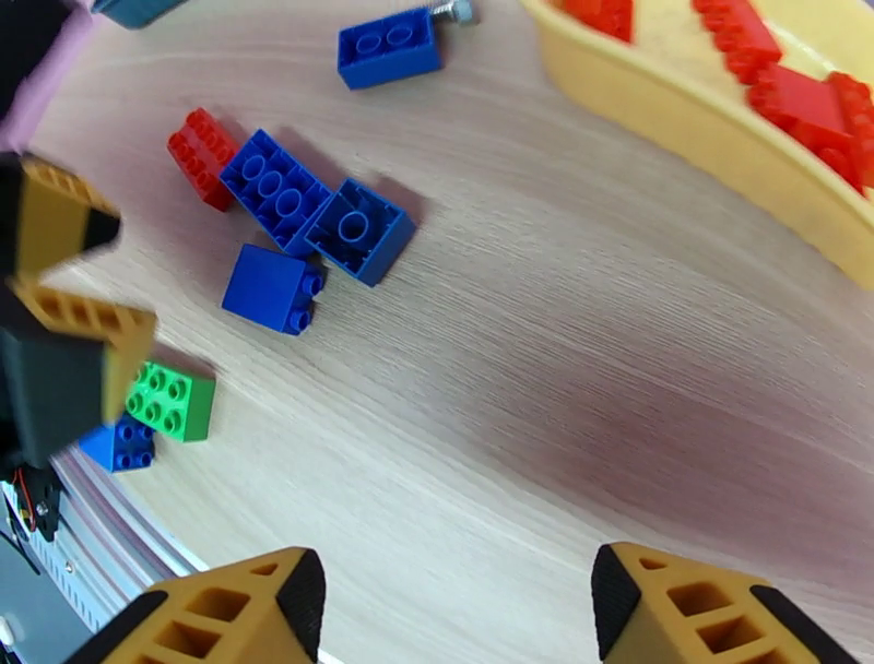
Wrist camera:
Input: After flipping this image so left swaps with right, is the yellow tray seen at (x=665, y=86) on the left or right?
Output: left
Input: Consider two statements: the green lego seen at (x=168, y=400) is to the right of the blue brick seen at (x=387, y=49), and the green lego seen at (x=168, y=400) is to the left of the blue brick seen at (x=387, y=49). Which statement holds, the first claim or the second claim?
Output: the second claim
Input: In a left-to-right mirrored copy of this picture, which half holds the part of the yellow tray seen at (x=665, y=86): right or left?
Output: left
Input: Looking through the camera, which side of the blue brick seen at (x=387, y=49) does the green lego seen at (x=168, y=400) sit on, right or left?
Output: left
